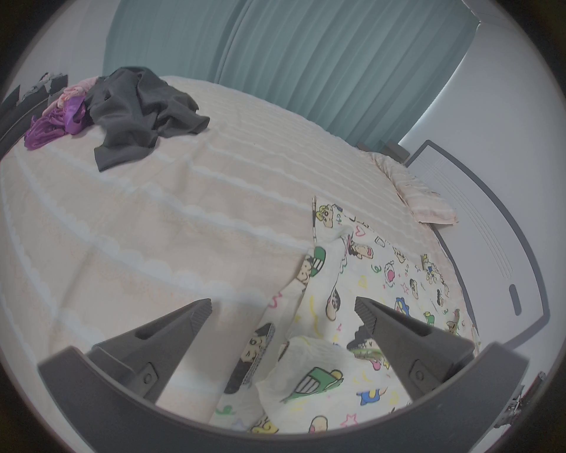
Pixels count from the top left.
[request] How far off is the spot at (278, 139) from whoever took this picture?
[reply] 40.4 centimetres or so.
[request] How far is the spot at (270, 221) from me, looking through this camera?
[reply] The camera is 19.6 centimetres from the spot at (270, 221).
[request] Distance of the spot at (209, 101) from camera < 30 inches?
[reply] Yep.
